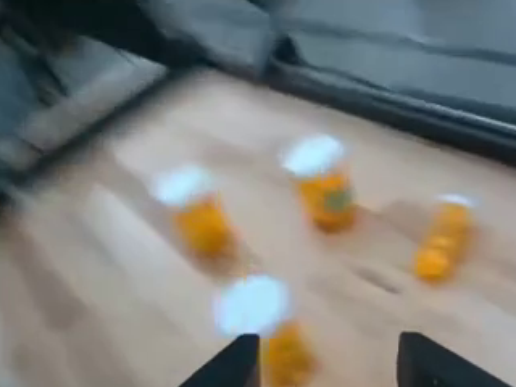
[request] how big is the vial at column 313, row 162 lengthwise
I need it in cm.
[reply] 7.8cm.
[request] Not the length, the width: how wide is the vial at column 313, row 162 in cm?
[reply] 3.9cm.
[request] Which object lies further away from the lens, the vial at column 313, row 162 or the white cap at column 253, row 305?
[reply] The vial.
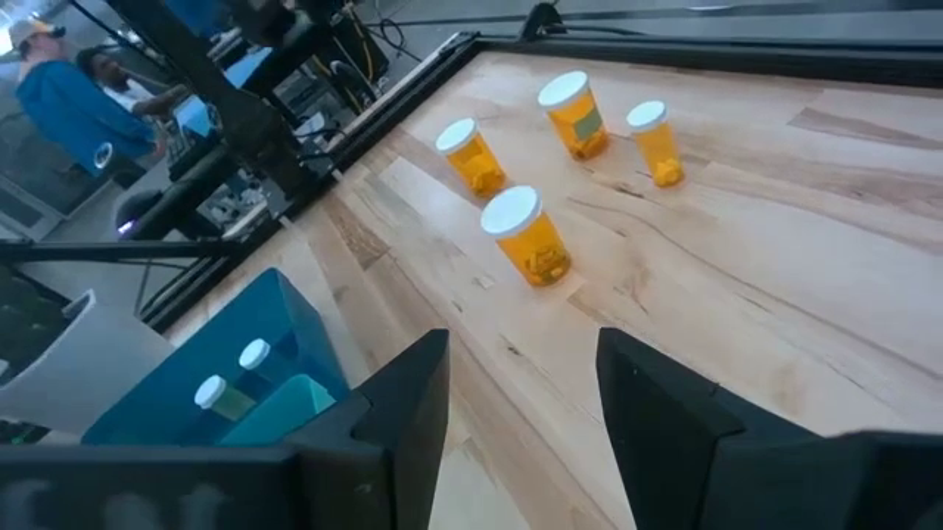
[request] Not the length, the width: how wide is the white cap at column 512, row 211 in cm?
[reply] 4.4cm.
